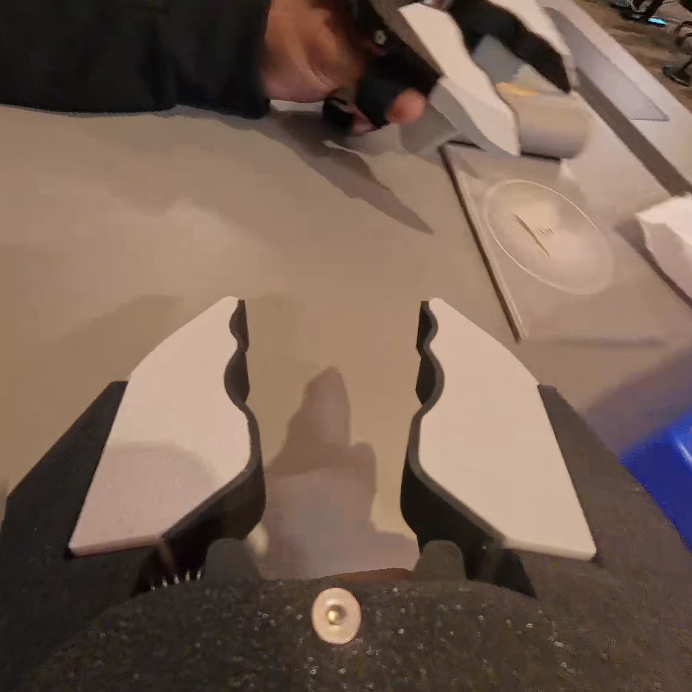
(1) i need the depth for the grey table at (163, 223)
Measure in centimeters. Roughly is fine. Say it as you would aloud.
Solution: twenty-three centimetres
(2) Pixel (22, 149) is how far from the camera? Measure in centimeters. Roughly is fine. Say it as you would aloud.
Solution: twenty-two centimetres
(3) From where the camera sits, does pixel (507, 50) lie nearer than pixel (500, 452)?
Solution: no
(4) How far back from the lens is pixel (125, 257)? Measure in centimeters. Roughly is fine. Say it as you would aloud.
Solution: twenty-one centimetres
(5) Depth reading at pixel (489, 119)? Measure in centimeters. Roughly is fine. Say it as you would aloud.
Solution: twenty-one centimetres
